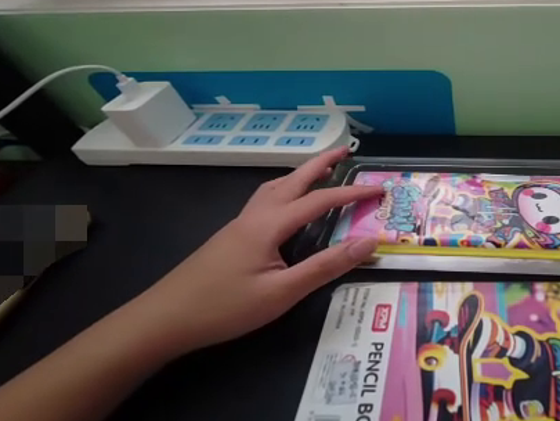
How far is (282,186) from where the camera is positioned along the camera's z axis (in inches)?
12.93

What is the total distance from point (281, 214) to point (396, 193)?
0.253ft

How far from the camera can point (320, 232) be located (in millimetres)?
322

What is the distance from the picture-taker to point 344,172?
0.349 metres

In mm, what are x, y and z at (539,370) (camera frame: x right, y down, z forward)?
(136, 116, 249)

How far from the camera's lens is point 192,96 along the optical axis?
0.468m

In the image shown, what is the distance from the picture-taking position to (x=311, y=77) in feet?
1.339

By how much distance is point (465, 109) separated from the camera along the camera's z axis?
0.369 m

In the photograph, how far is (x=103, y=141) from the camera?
1.541 feet

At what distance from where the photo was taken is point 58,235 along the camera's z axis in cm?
45.4

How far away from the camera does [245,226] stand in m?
0.312

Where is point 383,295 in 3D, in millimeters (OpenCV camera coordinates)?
(65, 72, 309)

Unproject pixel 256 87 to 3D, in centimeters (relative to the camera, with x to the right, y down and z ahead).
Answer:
(-3.0, -15.0, 43.6)
